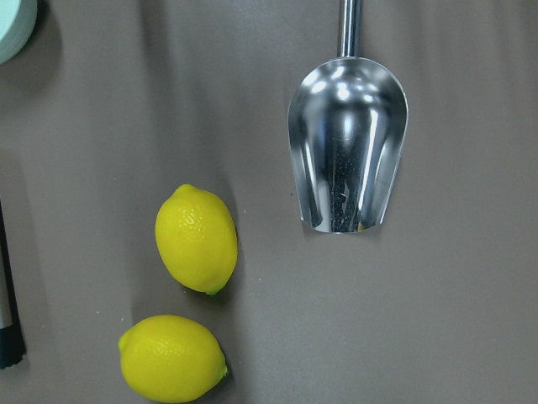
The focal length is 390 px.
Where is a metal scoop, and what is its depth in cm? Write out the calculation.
Location: (348, 156)
Opposite edges: (287, 116), (408, 116)
Span in pixels = 408 − 287 = 121 px
Real span ≈ 9.8 cm
Depth = focal length × real span ÷ span in pixels = 390 × 9.8 ÷ 121 = 31.6 cm
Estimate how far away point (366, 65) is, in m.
0.309
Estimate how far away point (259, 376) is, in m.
0.358
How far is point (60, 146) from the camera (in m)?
0.366
